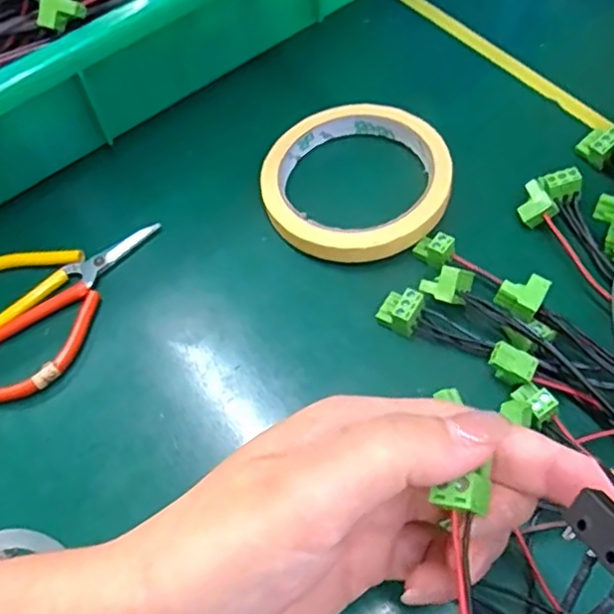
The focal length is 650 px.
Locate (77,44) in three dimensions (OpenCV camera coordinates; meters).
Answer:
(-0.105, -0.120, 0.298)

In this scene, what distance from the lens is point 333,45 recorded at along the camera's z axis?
16.00 inches

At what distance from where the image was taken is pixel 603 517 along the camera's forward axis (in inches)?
5.39

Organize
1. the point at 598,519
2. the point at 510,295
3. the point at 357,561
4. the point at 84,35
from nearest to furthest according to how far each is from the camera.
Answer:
the point at 598,519 → the point at 357,561 → the point at 510,295 → the point at 84,35

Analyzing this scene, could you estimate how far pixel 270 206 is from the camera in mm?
325

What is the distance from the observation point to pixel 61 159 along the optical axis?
0.353 meters

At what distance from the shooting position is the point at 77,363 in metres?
0.300

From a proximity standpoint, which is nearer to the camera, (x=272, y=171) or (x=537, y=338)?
(x=537, y=338)

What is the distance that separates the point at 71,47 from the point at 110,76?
29 millimetres

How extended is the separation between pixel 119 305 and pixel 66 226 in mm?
56

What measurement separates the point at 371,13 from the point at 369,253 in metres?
0.192

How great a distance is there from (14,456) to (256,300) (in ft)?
0.424

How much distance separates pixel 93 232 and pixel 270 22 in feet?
0.528

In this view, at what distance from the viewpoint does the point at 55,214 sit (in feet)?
1.124

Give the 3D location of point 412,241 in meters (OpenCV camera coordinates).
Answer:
(0.050, -0.031, 0.308)

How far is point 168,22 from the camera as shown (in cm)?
31.7

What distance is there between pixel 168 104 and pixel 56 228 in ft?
0.323

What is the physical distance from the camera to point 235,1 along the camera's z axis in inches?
13.36

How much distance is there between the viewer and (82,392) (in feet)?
0.971

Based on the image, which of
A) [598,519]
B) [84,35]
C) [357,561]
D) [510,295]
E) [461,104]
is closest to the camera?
[598,519]

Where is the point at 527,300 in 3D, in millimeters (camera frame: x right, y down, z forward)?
(90, -3, 267)

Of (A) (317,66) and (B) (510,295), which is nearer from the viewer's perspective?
(B) (510,295)
